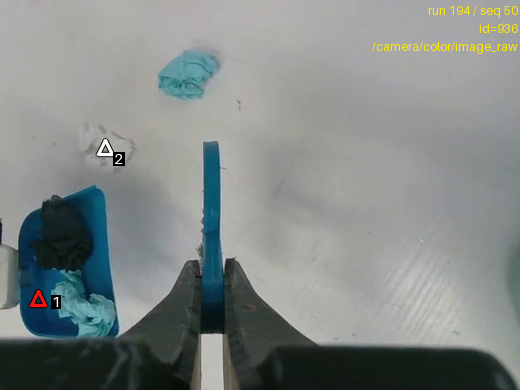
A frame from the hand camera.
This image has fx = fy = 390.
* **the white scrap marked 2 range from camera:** 44.5 cm.
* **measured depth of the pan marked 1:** 35.5 cm.
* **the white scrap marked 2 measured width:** 5.0 cm.
